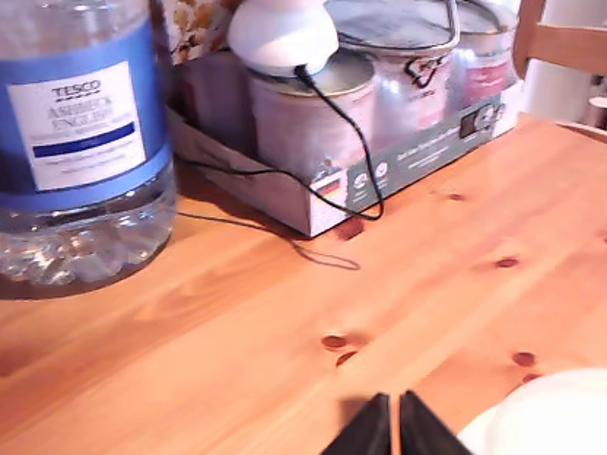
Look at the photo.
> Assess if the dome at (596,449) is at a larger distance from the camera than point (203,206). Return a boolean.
false
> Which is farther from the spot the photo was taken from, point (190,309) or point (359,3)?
point (359,3)
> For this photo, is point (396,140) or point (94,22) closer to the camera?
point (94,22)
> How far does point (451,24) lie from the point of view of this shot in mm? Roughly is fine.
569 mm
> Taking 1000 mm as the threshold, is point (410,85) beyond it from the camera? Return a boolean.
false
